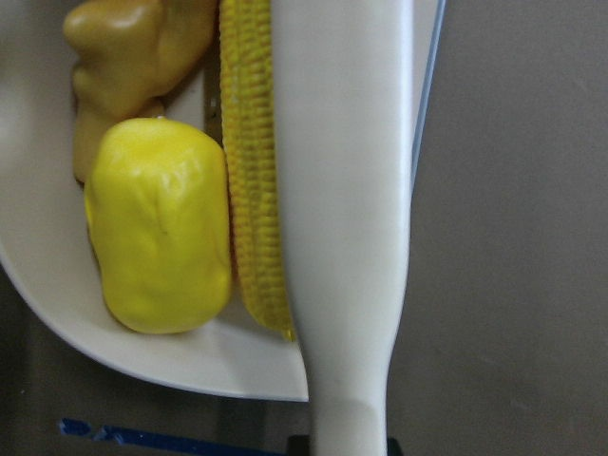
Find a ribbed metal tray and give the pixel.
Ribbed metal tray not found.
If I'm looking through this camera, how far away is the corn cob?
0.149 m.
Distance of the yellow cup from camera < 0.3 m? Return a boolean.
No yellow cup in view.
